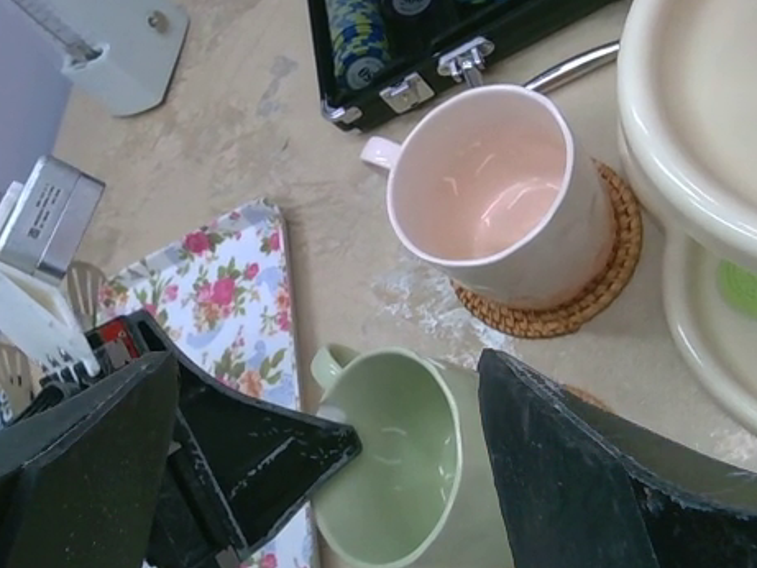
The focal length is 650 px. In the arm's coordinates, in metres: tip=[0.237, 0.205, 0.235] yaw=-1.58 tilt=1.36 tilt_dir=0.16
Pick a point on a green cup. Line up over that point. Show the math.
Green cup: at (412, 504)
Going straight down, the gripper lands at: (603, 477)
Gap right in the picture ≈ -0.068 m
Gap up in the picture ≈ -0.013 m
Picture right, in the arm's axes = (cos(yaw), sin(yaw)) = (cos(-1.58), sin(-1.58)) = (-0.009, -1.000)
Picture up, in the arm's axes = (-sin(yaw), cos(yaw)) = (1.000, -0.009)
Move = gap right × picture right + gap up × picture up = -0.068 × (-0.009, -1.000) + (-0.013) × (1.000, -0.009) = (-0.012, 0.068) m
New position = tip + move = (0.237, 0.205) + (-0.012, 0.068) = (0.225, 0.273) m
Length of the move = √((-0.012)² + 0.068²) = 0.069 m
Lined up to begin with (within 0.02 m)? 0.069 ≥ 0.02, so no
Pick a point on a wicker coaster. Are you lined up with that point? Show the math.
Wicker coaster: at (531, 324)
Going straight down, the gripper lands at: (603, 477)
Gap right in the picture ≈ -0.022 m
Gap up in the picture ≈ 0.081 m
Picture right, in the arm's axes = (cos(yaw), sin(yaw)) = (cos(-1.58), sin(-1.58)) = (-0.009, -1.000)
Picture up, in the arm's axes = (-sin(yaw), cos(yaw)) = (1.000, -0.009)
Move = gap right × picture right + gap up × picture up = -0.022 × (-0.009, -1.000) + 0.081 × (1.000, -0.009) = (0.081, 0.021) m
New position = tip + move = (0.237, 0.205) + (0.081, 0.021) = (0.318, 0.226) m
Length of the move = √(0.081² + 0.021²) = 0.084 m
Lined up (within 0.02 m)? 0.084 ≥ 0.02, so no
